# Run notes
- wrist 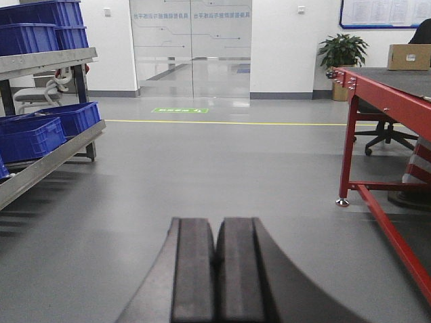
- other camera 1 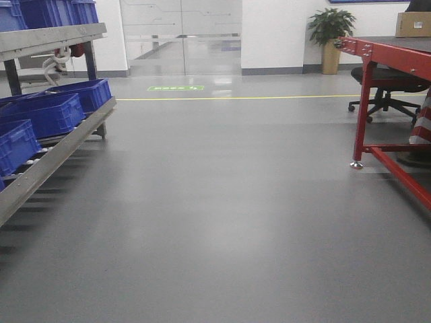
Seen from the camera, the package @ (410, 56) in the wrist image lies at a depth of 6.6 ft.
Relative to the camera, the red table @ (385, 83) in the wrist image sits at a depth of 5.1 ft.
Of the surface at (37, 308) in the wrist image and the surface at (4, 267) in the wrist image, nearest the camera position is the surface at (37, 308) in the wrist image.
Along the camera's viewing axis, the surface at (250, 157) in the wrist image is 9.1 ft out.
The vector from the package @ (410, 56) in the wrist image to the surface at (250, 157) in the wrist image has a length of 4.3 ft.
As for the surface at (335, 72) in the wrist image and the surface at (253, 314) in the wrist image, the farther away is the surface at (335, 72) in the wrist image.
